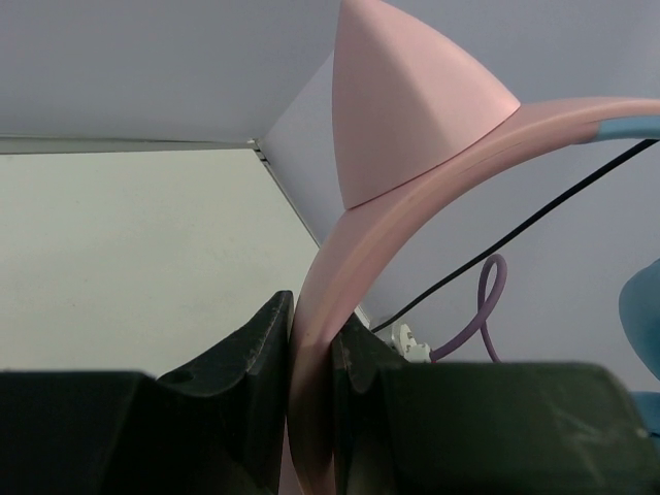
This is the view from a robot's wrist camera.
- What's the camera depth reading for pixel x=275, y=163?
(A) 155 cm
(B) 101 cm
- B
- What depth would a depth sensor at the camera report for pixel x=646, y=227?
(A) 64 cm
(B) 132 cm
(C) 31 cm
- A
- From this vantage point, how far off is pixel x=540, y=96?
(A) 33 cm
(B) 68 cm
- B
- Taking pixel x=390, y=107 as the reference, how far behind it is pixel x=406, y=307 in depth?
(A) 158 cm
(B) 79 cm
(C) 39 cm
(D) 19 cm
- B
- Check if pixel x=652, y=330 is closer to camera than pixel x=134, y=111.
(A) No
(B) Yes
- B
